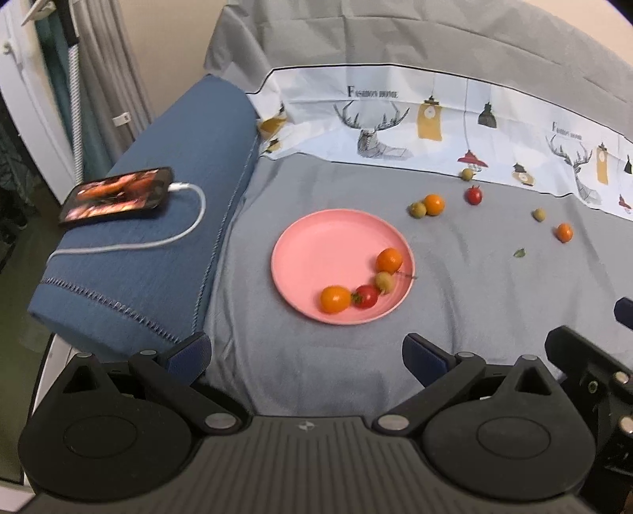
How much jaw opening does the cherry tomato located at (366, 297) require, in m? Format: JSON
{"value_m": 0.037}
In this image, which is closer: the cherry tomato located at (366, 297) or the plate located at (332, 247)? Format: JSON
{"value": "cherry tomato"}
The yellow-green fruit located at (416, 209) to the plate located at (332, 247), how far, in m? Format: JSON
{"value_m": 0.173}
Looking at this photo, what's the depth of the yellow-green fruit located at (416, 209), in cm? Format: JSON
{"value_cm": 48.8}
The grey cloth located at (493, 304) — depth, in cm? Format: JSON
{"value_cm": 37.3}
